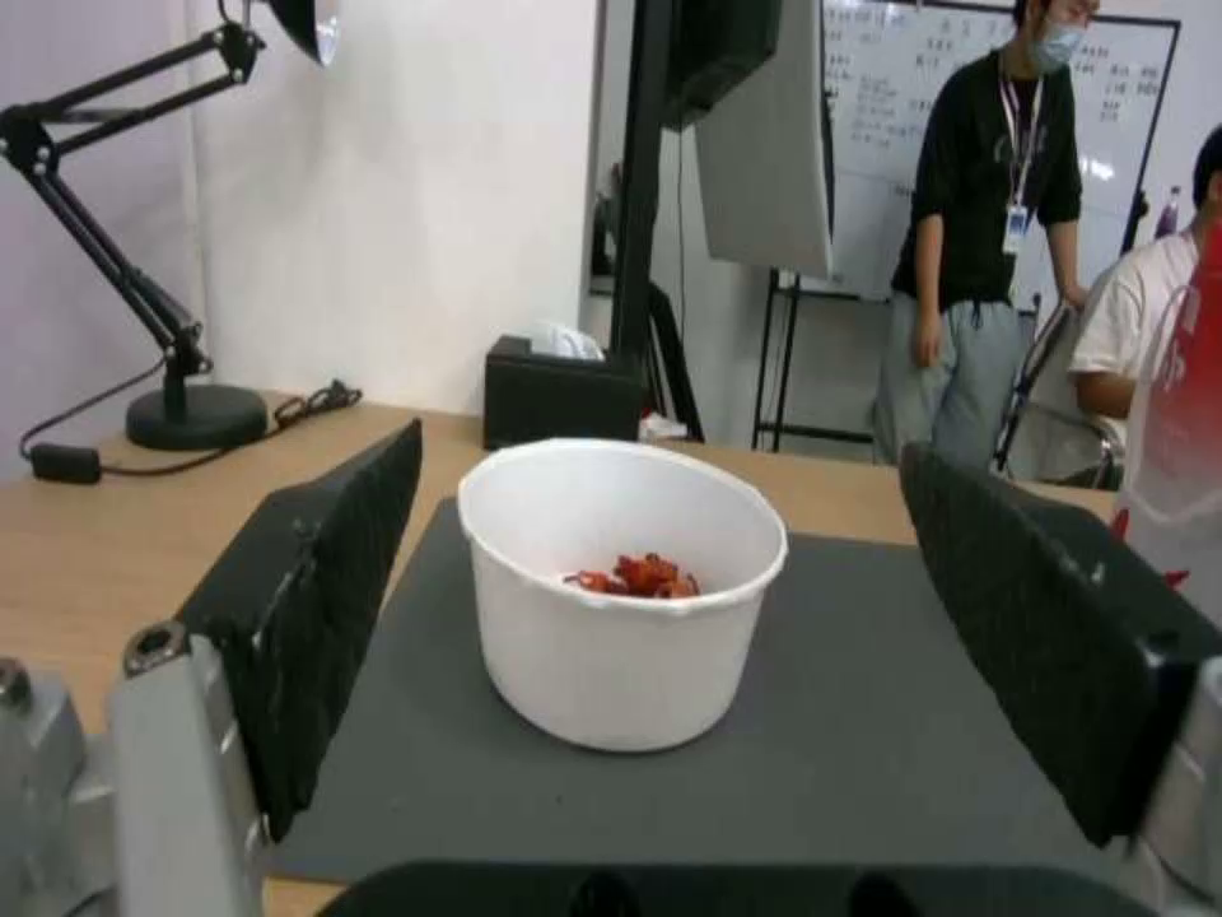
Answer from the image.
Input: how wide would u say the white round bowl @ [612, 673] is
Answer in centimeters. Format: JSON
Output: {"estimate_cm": 18.0}
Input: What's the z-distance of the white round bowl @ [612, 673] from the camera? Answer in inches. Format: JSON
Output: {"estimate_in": 13.9}
